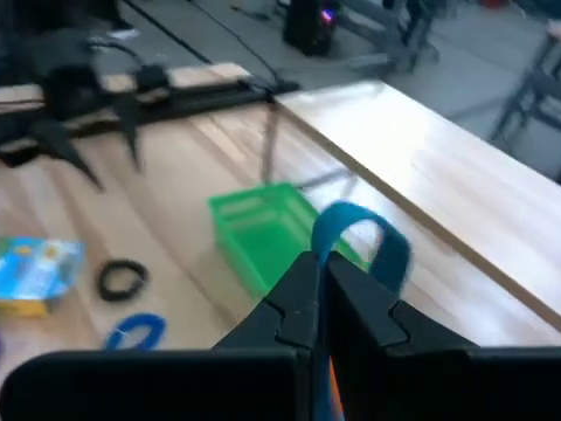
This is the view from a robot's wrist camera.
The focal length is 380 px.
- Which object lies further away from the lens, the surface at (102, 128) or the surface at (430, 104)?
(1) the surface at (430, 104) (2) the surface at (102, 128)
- 1
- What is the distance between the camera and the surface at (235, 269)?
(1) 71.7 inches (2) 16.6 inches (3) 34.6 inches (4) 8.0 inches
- 2
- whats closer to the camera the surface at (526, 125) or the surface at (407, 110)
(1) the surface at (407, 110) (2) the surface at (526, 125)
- 1
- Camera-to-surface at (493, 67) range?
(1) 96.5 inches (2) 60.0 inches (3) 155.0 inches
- 3
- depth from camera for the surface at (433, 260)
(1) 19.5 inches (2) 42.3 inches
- 1
